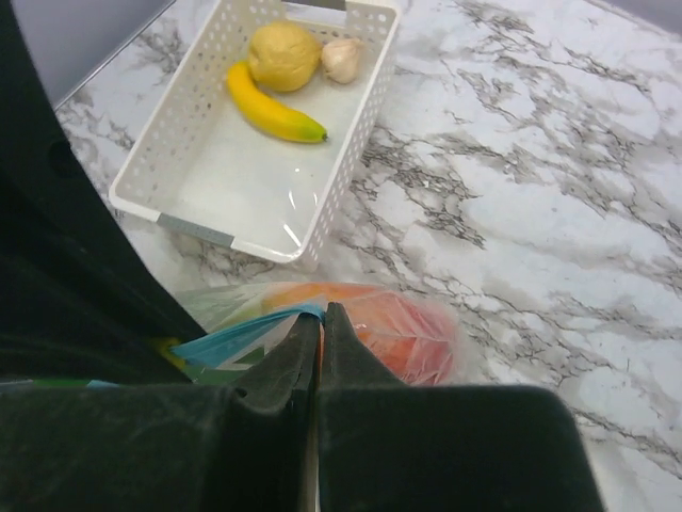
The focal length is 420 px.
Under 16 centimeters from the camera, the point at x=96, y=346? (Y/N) Y
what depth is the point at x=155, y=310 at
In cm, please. 12.0
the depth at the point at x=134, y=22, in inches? 24.2
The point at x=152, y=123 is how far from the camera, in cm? 42.0
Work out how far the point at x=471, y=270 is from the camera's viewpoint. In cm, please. 41.1
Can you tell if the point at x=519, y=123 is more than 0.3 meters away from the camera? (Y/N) Y
